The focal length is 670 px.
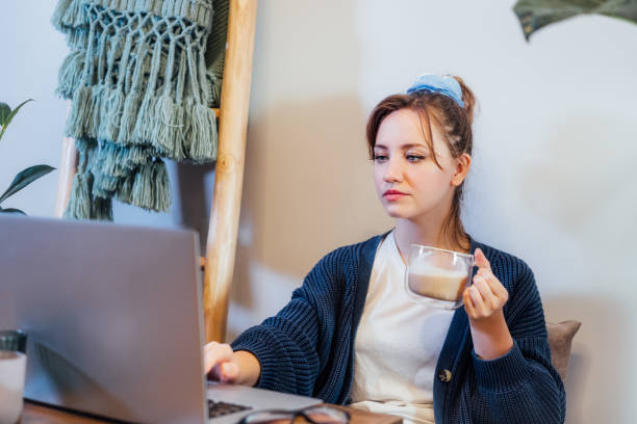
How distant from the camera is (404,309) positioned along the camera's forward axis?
4.03 feet

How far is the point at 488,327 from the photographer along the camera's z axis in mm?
1023

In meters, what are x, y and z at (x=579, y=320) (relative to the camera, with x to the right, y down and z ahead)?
(0.49, 0.20, 1.25)

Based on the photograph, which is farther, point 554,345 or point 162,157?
point 162,157

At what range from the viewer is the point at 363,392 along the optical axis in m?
1.23

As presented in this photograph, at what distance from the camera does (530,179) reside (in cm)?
130

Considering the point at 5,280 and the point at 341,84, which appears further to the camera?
the point at 341,84

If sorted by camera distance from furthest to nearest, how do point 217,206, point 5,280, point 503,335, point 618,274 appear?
point 217,206 → point 618,274 → point 503,335 → point 5,280

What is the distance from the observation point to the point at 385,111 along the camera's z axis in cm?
126

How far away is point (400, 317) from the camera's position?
1.22 m

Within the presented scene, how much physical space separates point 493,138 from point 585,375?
0.48 m

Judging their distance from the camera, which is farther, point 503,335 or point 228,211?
point 228,211

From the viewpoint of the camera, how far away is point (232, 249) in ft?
4.78

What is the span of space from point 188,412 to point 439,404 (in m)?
0.58

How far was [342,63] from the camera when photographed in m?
1.50

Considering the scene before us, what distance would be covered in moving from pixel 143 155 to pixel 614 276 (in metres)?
0.96

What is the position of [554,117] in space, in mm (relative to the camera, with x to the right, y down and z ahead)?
(448, -179, 1271)

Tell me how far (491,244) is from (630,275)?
0.26 metres

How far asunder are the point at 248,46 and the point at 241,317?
64cm

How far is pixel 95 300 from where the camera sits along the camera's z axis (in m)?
0.67

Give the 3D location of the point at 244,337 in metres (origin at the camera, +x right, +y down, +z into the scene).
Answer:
(-0.12, 0.21, 1.11)

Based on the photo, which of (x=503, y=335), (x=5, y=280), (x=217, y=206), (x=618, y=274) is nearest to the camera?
(x=5, y=280)

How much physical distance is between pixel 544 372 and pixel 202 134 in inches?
31.2
